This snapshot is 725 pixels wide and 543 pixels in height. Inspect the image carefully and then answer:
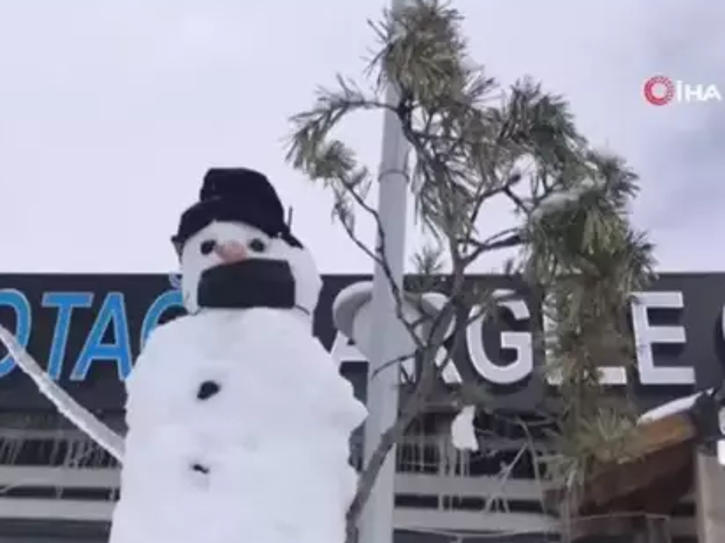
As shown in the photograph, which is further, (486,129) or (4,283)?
(4,283)

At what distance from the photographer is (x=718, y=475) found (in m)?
4.10

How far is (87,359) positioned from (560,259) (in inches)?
143

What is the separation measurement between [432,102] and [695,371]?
10.4ft

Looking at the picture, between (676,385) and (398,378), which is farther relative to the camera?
(676,385)

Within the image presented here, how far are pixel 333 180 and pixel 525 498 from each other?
9.56ft

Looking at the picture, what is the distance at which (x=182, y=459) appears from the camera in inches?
96.4

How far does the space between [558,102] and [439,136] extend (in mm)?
347

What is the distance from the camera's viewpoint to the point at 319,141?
2.92 m

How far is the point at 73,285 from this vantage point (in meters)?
6.06

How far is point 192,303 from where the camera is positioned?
9.32 ft

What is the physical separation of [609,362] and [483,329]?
2.61m

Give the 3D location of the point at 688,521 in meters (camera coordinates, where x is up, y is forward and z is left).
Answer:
(-1.26, 5.33, -1.64)

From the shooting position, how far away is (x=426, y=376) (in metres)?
2.71

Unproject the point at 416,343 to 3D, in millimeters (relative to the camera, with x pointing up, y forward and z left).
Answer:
(-197, 2864, -146)

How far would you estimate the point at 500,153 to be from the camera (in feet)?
9.45

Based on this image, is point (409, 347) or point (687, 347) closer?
point (409, 347)

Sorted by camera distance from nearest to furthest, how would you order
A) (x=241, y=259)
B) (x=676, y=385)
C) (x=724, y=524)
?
(x=241, y=259), (x=724, y=524), (x=676, y=385)

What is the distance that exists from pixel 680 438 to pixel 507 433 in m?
1.64

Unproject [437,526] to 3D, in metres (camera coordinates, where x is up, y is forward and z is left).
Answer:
(-1.31, 5.40, -0.38)

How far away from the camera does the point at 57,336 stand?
5846 millimetres

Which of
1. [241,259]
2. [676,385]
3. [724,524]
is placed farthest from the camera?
[676,385]

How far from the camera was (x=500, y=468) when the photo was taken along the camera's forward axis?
547cm
